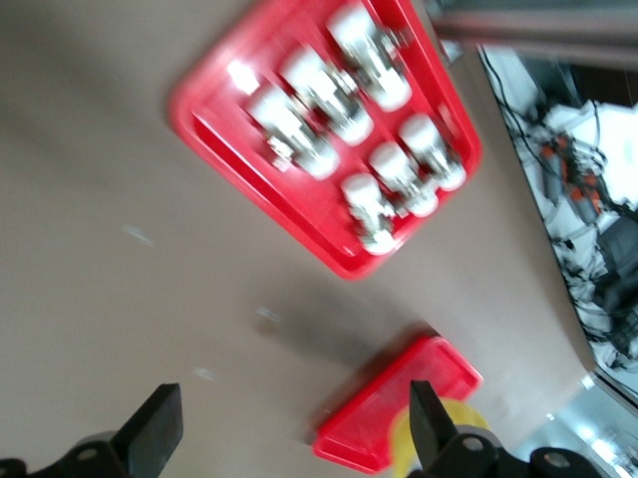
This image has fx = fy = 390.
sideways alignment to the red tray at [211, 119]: left: 10.6 cm
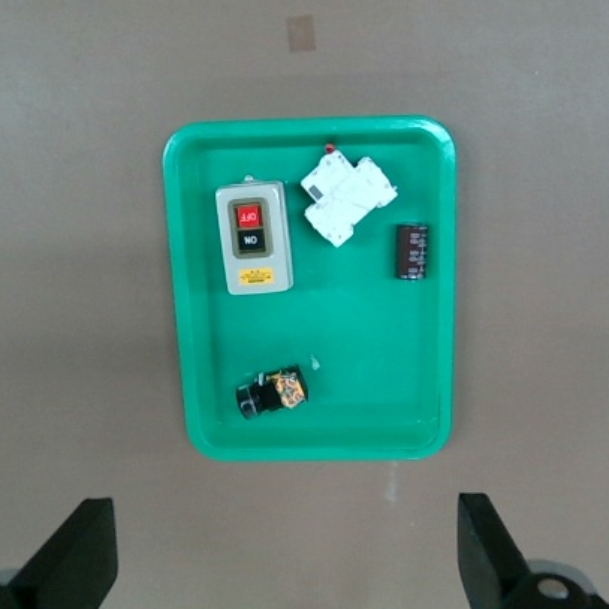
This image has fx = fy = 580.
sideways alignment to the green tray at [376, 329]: right: 5.9 cm
